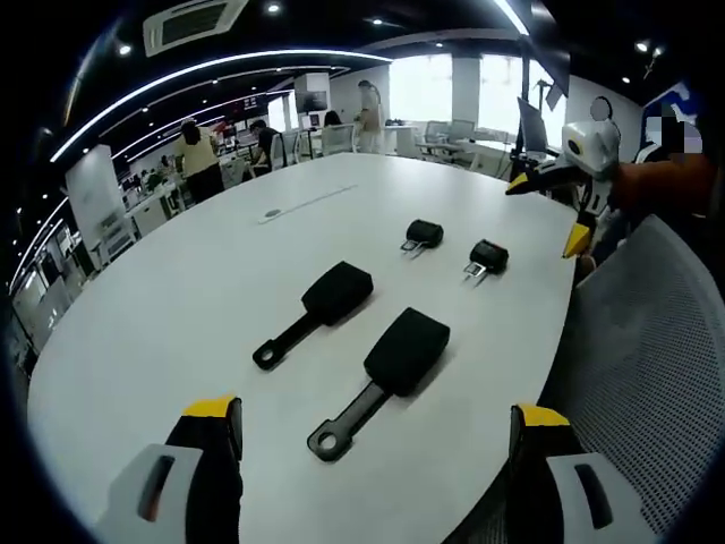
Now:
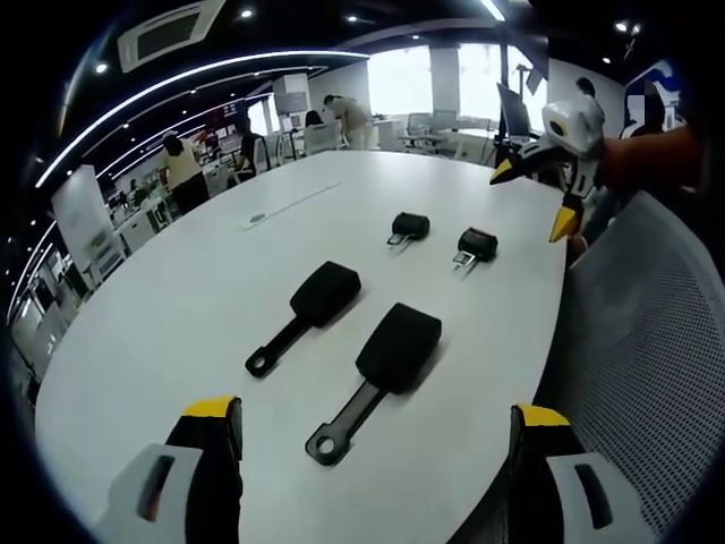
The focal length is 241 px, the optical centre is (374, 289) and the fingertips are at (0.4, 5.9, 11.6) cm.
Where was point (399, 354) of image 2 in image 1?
[407, 358]
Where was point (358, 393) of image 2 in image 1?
[363, 393]
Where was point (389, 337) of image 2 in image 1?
[397, 340]
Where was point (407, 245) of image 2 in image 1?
[420, 251]
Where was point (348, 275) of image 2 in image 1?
[361, 277]
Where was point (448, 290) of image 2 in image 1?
[458, 299]
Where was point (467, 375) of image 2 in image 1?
[471, 382]
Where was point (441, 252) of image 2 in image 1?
[453, 261]
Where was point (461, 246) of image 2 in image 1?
[473, 257]
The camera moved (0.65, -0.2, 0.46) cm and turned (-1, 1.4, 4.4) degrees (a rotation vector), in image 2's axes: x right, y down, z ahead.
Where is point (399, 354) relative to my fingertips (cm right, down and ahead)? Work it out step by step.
Match in image 1: (407, 358)
Lens distortion: small
Without the rotation = (407, 358) rotated by (1, -1.4, -4.4) degrees = (406, 351)
Parallax in x = 406 - 399 = 7 px, too small to triangulate
Estimated depth ≈ 18.7 cm
Right of the camera ≈ 2.1 cm
Down from the camera ≈ 5.2 cm
Offset = (right, down, depth) - fingertips = (2.1, 5.2, 18.7) - (0.4, 5.9, 11.6) = (1.7, -0.7, 7.1) cm
Would closing now pinch that exact spot? no
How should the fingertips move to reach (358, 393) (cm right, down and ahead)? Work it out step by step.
Match in image 1: (363, 393)
Lens distortion: small
Without the rotation = (363, 393) rotated by (1, -1.4, -4.4) degrees = (365, 389)
Parallax in x = 365 - 358 = 7 px, too small to triangulate
Estimated depth ≈ 18.8 cm
Right of the camera ≈ -1.3 cm
Down from the camera ≈ 8.7 cm
Offset = (right, down, depth) - fingertips = (-1.3, 8.7, 18.8) - (0.4, 5.9, 11.6) = (-1.7, 2.8, 7.2) cm
Would closing now pinch that exact spot? no
